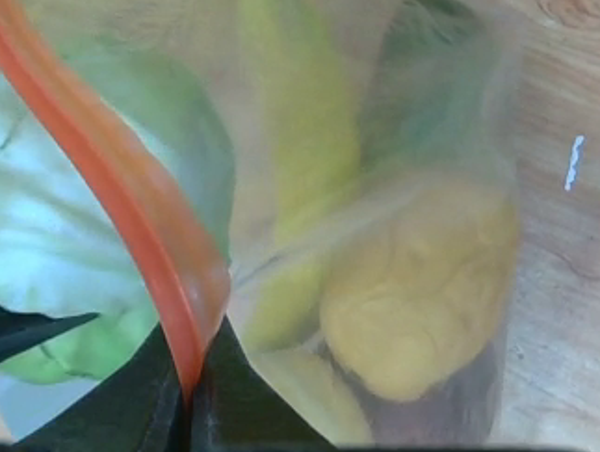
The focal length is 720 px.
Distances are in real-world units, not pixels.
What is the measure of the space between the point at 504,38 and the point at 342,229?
0.415 ft

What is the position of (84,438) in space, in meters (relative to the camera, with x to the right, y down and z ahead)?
(-0.024, 0.024, 0.079)

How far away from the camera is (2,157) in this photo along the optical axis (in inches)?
5.83

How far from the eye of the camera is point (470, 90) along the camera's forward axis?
1.173 feet

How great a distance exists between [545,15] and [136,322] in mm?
278

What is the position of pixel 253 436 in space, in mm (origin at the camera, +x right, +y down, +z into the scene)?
(-5, 24, 82)

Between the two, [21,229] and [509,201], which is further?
[509,201]

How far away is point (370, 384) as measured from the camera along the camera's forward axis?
0.322 m

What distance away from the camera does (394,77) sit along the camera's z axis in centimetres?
36.0

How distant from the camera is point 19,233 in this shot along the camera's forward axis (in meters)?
0.147

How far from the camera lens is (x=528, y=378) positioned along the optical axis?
1.189 feet

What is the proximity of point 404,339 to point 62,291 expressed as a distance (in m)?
0.202

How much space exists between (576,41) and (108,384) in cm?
31.8

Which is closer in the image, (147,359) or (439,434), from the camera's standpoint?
(147,359)

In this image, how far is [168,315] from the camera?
114 mm

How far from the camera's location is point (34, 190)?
14.7cm

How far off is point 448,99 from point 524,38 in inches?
1.83

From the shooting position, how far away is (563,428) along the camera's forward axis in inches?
14.17

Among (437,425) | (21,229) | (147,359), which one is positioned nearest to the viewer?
(147,359)

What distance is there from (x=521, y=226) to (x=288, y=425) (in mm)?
296

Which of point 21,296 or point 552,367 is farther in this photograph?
point 552,367

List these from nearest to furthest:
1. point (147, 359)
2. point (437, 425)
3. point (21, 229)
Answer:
point (147, 359) < point (21, 229) < point (437, 425)

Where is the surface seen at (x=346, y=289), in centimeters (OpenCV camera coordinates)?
(2.0, 2.8, 31.9)
